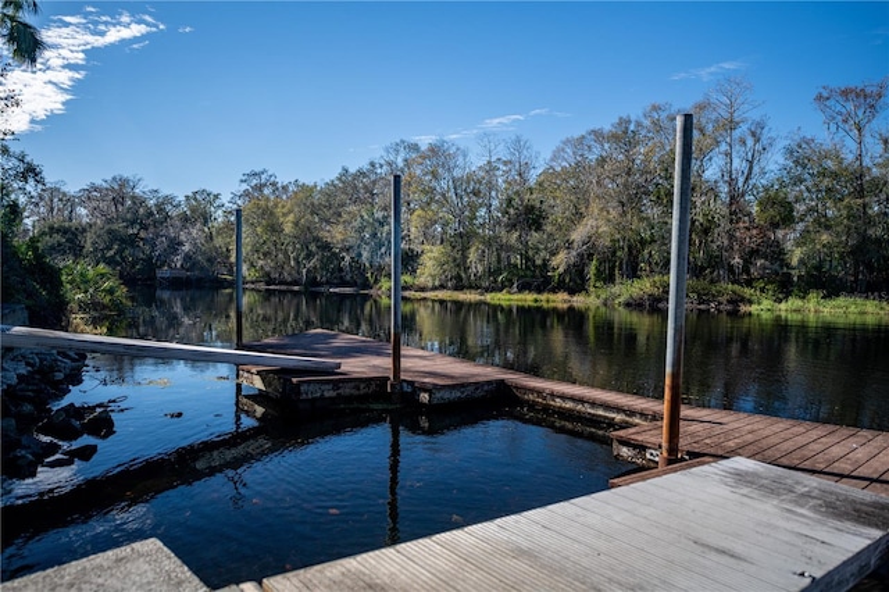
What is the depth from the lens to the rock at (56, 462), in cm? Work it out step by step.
Edge pixels: (42, 465), (74, 459)
True span across the line of sight ≈ 40.2 cm
Span in the image = sqrt((74 - 42)^2 + (465 - 459)^2) = 33 px
Focal length ≈ 590 px
Depth = focal length * true span / span in the image = 590 * 40.2 / 33 = 718.7 cm
